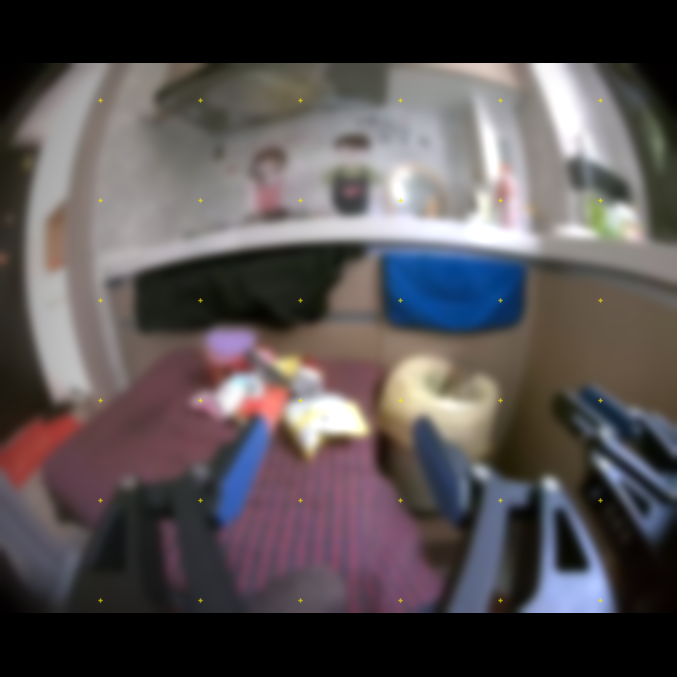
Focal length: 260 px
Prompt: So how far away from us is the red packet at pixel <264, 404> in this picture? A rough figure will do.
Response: 40 cm

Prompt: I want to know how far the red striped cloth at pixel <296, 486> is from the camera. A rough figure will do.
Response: 27 cm

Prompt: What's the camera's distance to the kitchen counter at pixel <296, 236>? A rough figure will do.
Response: 52 cm

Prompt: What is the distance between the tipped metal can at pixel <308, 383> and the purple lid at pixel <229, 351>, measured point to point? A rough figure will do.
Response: 17 cm

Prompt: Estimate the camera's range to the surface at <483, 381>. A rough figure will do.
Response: 48 cm

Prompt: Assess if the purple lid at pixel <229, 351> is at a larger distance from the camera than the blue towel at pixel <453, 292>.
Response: No

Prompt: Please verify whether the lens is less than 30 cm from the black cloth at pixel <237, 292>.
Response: No

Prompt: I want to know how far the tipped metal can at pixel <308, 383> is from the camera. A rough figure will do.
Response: 43 cm

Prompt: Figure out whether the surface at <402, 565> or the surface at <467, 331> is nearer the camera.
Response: The surface at <402, 565>

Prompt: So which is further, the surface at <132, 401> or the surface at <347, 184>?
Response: The surface at <347, 184>

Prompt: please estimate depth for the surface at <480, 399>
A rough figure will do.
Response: 45 cm

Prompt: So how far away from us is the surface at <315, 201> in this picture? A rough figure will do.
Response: 101 cm

